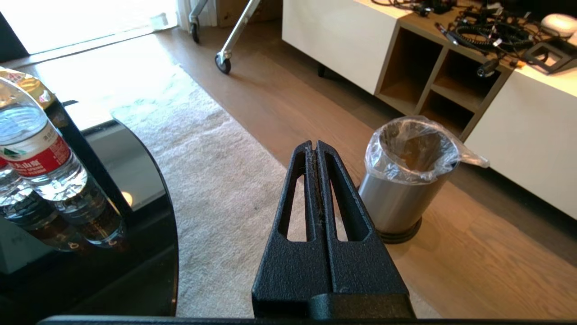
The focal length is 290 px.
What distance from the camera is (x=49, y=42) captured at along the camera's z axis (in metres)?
1.519

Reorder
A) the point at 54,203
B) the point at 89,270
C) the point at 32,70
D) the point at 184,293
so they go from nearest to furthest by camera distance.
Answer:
the point at 89,270 < the point at 54,203 < the point at 184,293 < the point at 32,70

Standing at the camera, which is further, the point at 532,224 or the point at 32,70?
the point at 32,70

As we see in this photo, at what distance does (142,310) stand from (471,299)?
835mm

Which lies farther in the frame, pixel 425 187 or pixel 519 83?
pixel 519 83

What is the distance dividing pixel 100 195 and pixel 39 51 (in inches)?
64.17

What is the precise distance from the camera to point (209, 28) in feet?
5.897

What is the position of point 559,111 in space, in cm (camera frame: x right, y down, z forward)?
(69.1, -14.8, 74.1)

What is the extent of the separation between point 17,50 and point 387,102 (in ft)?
5.802

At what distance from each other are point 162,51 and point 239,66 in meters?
0.447

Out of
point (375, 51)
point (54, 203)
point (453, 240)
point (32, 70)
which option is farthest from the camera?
point (32, 70)

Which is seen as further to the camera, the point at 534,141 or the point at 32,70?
the point at 32,70

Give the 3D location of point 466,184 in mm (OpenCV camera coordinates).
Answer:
(642, 55, 1054)

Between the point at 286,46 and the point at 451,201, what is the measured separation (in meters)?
1.218

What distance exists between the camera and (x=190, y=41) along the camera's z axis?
1.675 metres

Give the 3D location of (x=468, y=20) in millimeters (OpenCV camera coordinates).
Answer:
(591, -487, 952)

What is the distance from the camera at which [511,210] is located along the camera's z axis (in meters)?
0.987

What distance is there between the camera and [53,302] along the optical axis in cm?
34.1

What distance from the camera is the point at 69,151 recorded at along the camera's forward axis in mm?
409

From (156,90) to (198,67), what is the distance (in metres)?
0.268

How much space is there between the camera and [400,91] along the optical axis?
118.8 centimetres

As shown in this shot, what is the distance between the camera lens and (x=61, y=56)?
59.94 inches

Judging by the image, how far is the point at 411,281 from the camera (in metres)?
0.818
